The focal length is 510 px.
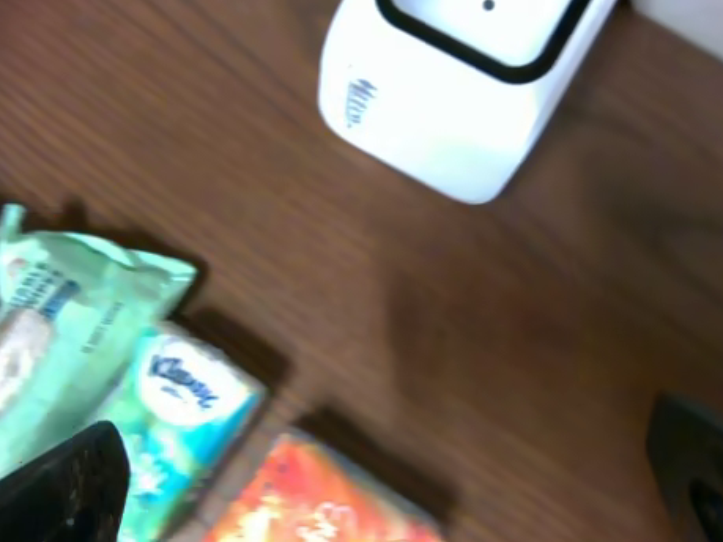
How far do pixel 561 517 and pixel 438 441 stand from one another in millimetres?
59

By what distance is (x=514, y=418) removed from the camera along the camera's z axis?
0.22m

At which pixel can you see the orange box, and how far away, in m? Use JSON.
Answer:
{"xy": [329, 512], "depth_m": 0.180}

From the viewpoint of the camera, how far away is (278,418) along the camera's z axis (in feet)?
0.71

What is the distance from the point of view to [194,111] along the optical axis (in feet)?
0.81

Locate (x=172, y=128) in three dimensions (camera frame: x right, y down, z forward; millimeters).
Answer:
(-90, -68, 243)

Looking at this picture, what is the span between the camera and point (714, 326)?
23.0 centimetres

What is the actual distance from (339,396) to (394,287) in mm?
53

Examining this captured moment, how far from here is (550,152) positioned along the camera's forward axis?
24.7 centimetres

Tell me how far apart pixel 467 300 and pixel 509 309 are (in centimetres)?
2.0

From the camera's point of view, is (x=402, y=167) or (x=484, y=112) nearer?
(x=484, y=112)

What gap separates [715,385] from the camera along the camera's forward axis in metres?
0.22

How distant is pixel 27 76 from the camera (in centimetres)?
24.7

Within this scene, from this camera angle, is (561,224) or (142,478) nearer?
(142,478)

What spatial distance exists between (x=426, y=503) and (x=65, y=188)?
21.1 cm

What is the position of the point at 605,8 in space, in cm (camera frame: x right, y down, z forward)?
(8.9, -9.5, 18.2)

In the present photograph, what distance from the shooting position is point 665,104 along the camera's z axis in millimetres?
256

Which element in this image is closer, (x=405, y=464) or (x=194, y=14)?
(x=405, y=464)
